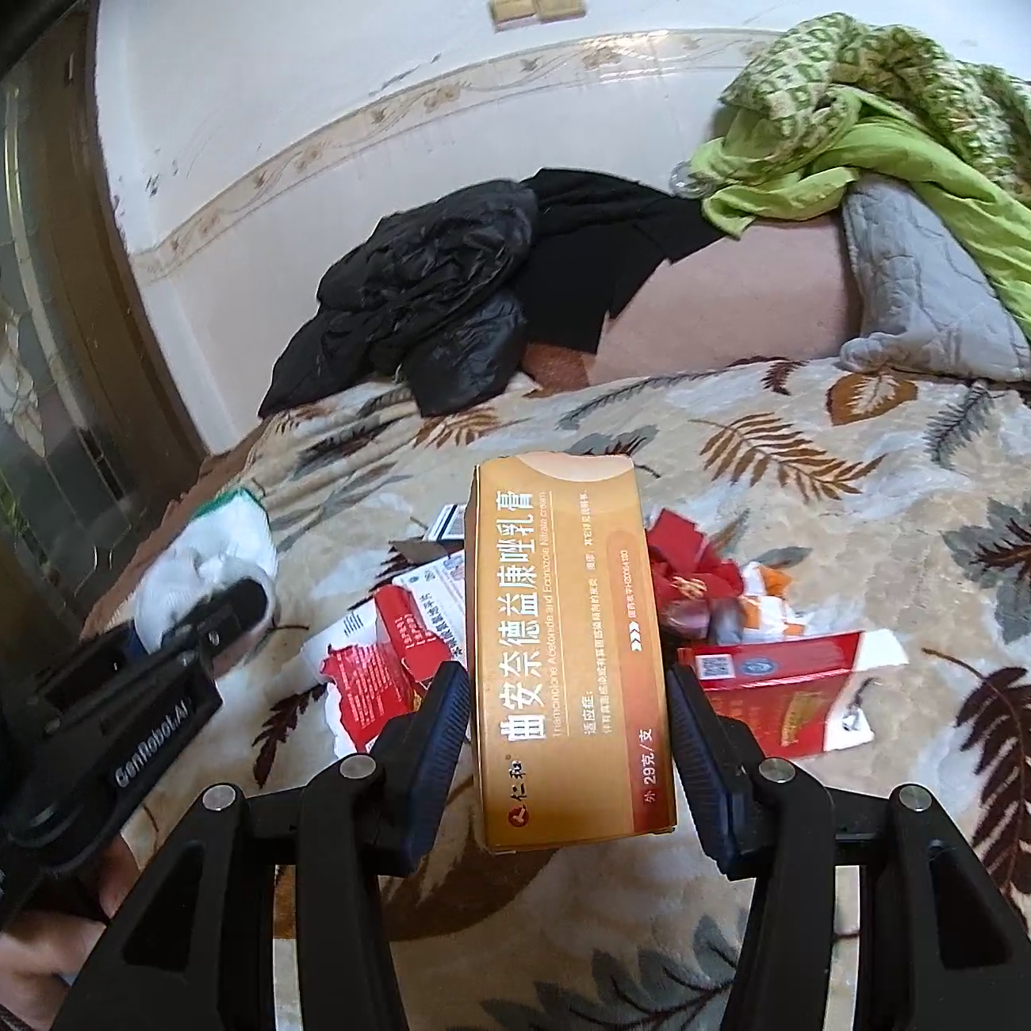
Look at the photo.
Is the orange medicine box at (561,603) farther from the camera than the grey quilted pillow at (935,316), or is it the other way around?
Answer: grey quilted pillow
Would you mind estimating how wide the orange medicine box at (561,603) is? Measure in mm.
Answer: 44
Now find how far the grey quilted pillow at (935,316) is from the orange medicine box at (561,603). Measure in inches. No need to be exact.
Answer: 22
